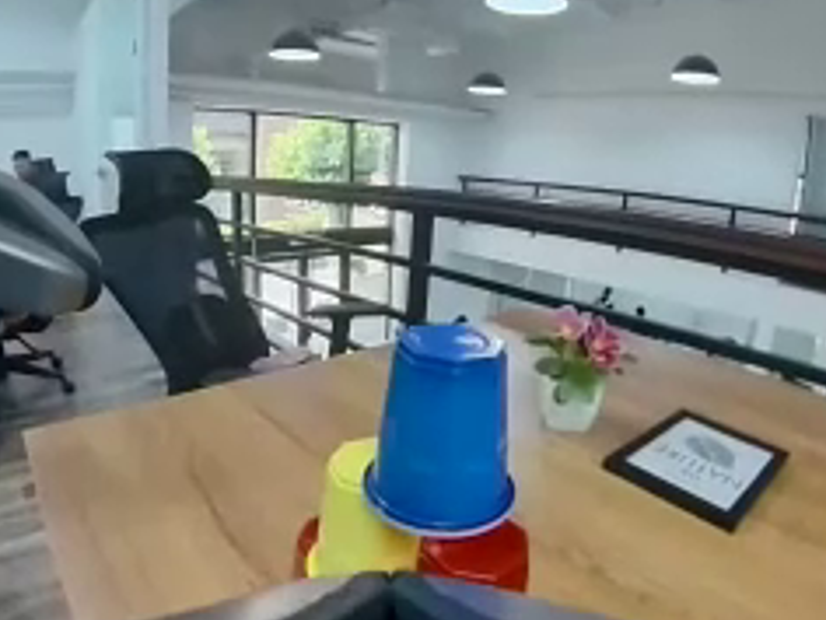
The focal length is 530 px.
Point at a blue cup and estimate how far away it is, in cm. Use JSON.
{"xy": [439, 478], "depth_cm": 22.0}
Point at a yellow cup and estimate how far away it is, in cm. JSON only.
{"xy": [362, 541], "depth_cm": 25.8}
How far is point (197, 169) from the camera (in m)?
1.418
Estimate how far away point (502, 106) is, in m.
6.659
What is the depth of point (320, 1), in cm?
549.5
